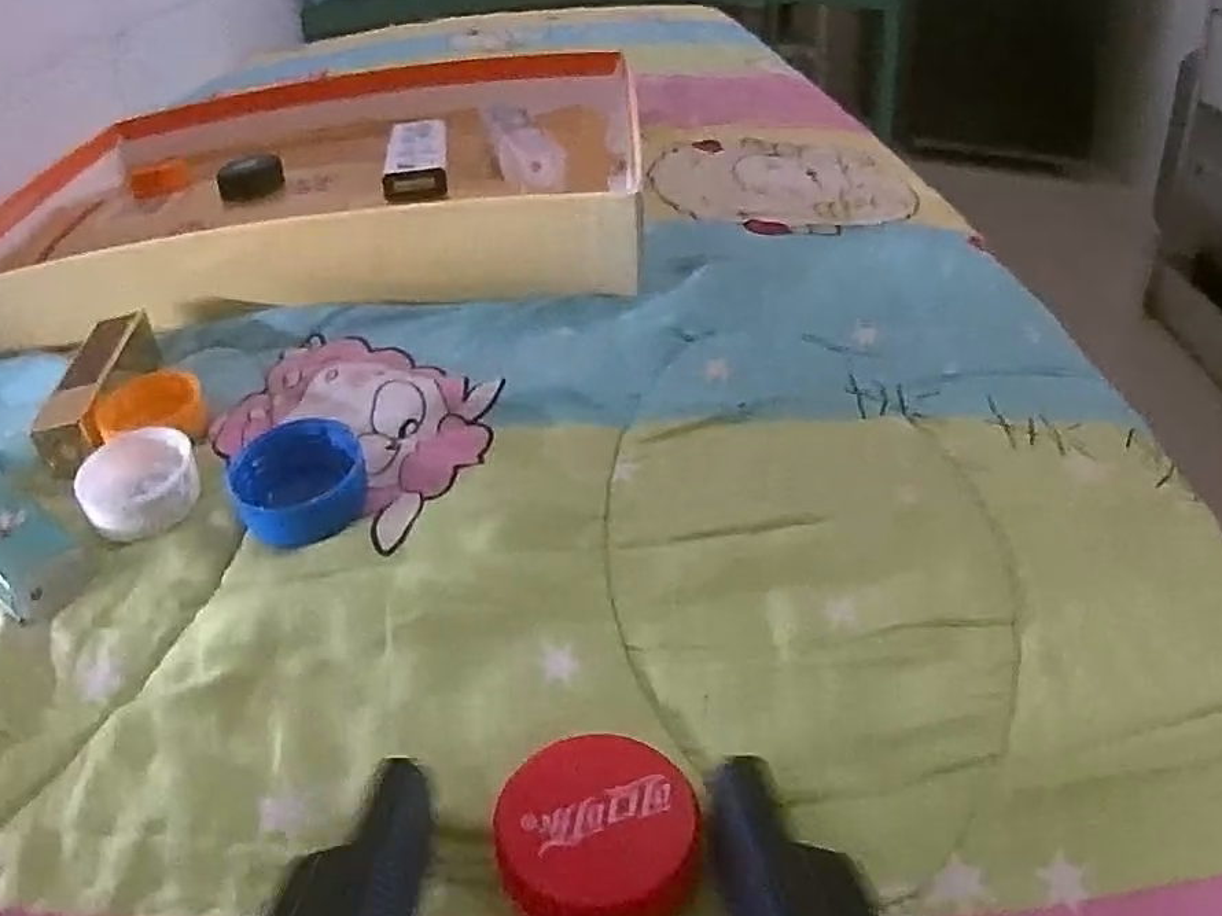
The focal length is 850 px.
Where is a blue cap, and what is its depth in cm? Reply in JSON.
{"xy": [300, 479], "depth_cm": 18.6}
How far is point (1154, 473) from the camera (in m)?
0.177
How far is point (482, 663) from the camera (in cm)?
14.9
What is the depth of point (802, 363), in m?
0.215
